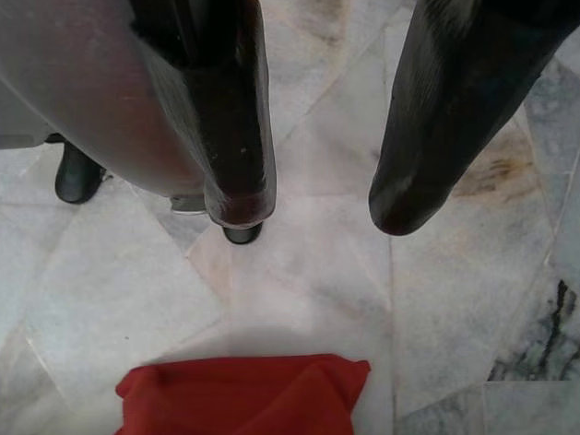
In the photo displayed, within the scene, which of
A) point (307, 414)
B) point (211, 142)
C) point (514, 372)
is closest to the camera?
point (211, 142)

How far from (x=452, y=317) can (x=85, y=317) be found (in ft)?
1.965

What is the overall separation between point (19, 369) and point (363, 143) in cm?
67.4

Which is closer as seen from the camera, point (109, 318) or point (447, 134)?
point (447, 134)

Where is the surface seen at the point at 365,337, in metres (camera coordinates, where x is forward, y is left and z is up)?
(0.584, -0.122, -0.195)

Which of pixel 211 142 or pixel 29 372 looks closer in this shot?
pixel 211 142

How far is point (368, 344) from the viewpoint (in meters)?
0.583

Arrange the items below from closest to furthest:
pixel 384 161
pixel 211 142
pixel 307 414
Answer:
pixel 211 142, pixel 384 161, pixel 307 414

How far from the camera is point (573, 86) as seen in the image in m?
0.631

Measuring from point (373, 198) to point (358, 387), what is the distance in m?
0.532

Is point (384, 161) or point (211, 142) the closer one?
point (211, 142)

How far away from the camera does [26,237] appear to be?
1.989 feet

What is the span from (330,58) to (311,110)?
0.099 metres

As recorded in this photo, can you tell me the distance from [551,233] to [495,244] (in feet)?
0.324

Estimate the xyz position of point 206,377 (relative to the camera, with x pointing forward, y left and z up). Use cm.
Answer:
(54.1, 12.6, -24.0)

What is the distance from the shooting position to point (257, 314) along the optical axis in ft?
1.929

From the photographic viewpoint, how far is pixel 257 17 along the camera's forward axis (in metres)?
0.066

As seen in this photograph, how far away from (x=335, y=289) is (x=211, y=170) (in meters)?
0.547

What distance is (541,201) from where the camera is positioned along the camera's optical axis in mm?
608

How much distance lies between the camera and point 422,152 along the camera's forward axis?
0.068m

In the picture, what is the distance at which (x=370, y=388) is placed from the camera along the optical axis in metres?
0.574

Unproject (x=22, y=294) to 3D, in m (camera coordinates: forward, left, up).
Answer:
(0.596, 0.441, -0.127)

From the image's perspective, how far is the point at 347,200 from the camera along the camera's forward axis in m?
0.608
